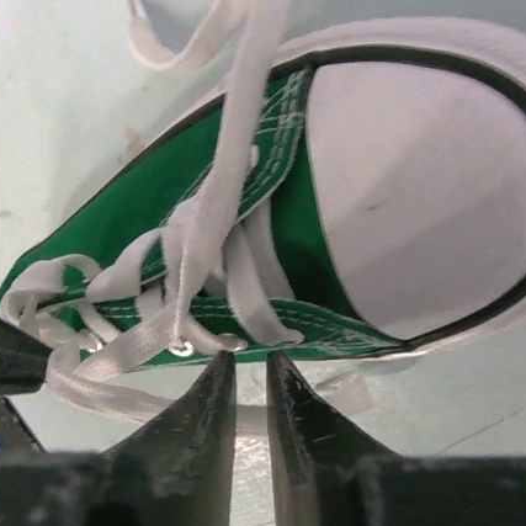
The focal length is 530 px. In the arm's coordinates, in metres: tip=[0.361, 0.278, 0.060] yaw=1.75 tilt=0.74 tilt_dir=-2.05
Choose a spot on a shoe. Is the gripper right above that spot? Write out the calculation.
Shoe: pixel (376, 196)
Going straight down, the gripper lands at: (337, 293)
Gap right in the picture: about 0.028 m
Gap up in the picture: about 0.049 m
Picture right, in the arm's axes = (cos(yaw), sin(yaw)) = (cos(1.75), sin(1.75)) = (-0.178, 0.984)
Picture up, in the arm's axes = (-sin(yaw), cos(yaw)) = (-0.984, -0.178)
Move = gap right * picture right + gap up * picture up = 0.028 * (-0.178, 0.984) + 0.049 * (-0.984, -0.178) = (-0.053, 0.019) m
Goal = tip + move = (0.361, 0.278) + (-0.053, 0.019) = (0.308, 0.297) m
Length of the move = sqrt((-0.053)^2 + 0.019^2) = 0.056 m
Lined up (within 0.02 m)? 0.056 >= 0.02, so no
